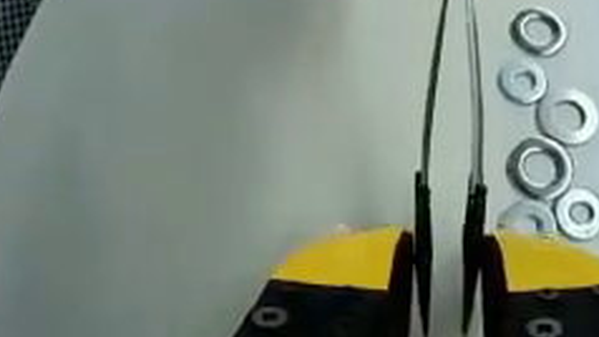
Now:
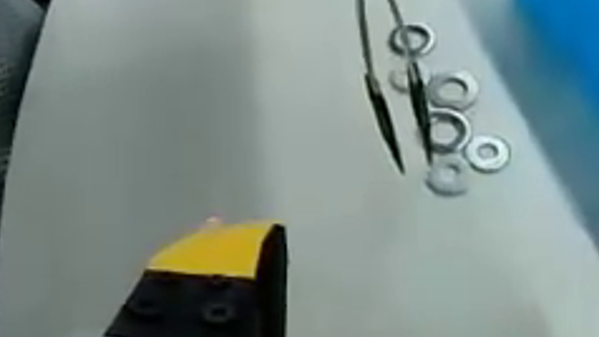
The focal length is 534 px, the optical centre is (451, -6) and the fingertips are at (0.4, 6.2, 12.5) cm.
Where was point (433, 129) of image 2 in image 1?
[528, 162]
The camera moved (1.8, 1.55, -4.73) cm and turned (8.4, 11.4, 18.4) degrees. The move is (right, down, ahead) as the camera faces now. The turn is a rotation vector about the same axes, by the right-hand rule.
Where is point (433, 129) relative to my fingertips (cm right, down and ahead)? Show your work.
In image 1: (528, 162)
Lens distortion: small
Without the rotation = (528, 162) rotated by (-8.4, -11.4, -18.4) degrees = (488, 230)
Disparity in y = 230 − 129 = 101 px
Pixels from centre = 230 − (-6) = 236 px
Depth = (focal length × move down − pixels from centre × move ahead) ÷ disparity = (534 × 1.55 − 236 × (-4.73)) ÷ 101 = (827.7 − (-1116.28)) ÷ 101 = 1943.98 ÷ 101 = 19.2 cm
Right of the camera = (x − centre x) × depth ÷ focal length = (433 − 451) × 19.2 ÷ 534 = -0.6 cm
Down from the camera = (y − centre y) × depth ÷ focal length = (129 − (-6)) × 19.2 ÷ 534 = 4.9 cm
Offset = (right, down, depth) − fingertips = (-0.6, 4.9, 19.2) − (0.4, 6.2, 12.5) = (-1.0, -1.3, 6.7) cm
If I closed now, would that point be between the fingertips? no
